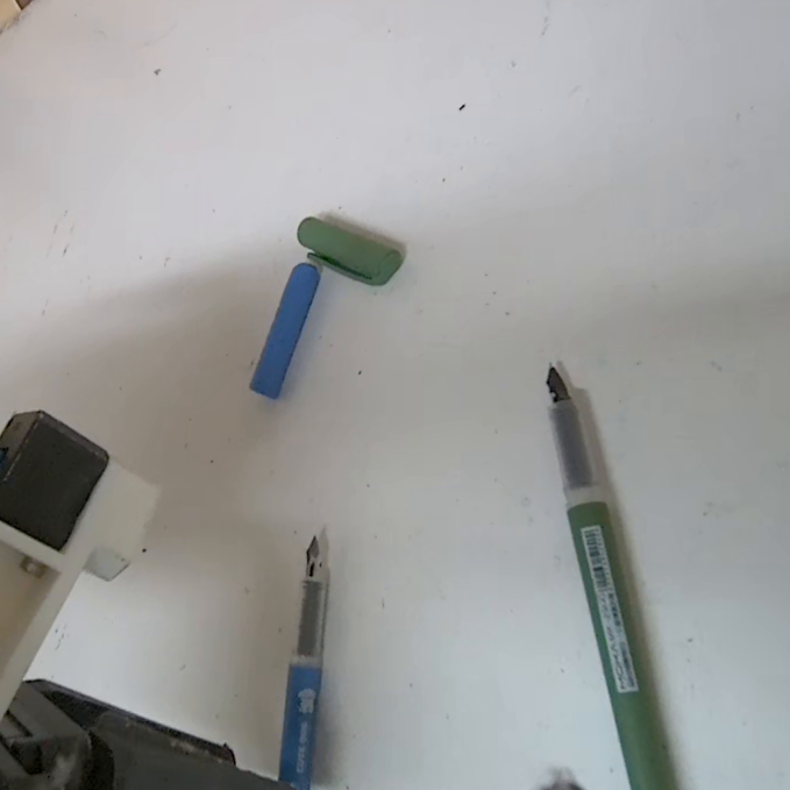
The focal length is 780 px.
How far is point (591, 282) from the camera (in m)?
0.260
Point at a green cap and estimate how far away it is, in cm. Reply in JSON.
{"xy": [349, 249], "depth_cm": 32.8}
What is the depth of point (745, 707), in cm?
20.0
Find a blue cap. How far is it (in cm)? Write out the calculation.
Pixel: (285, 329)
Edge pixels: (262, 396), (310, 263)
Apparent size = √((310 - 262)² + (396 - 263)²) = 141 px
Real size ≈ 5.9 cm
Depth = focal length · real size / apparent size = 780 · 5.9 / 141 = 32.6 cm
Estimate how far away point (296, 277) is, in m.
0.348
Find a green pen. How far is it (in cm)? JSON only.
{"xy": [613, 628], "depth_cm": 21.7}
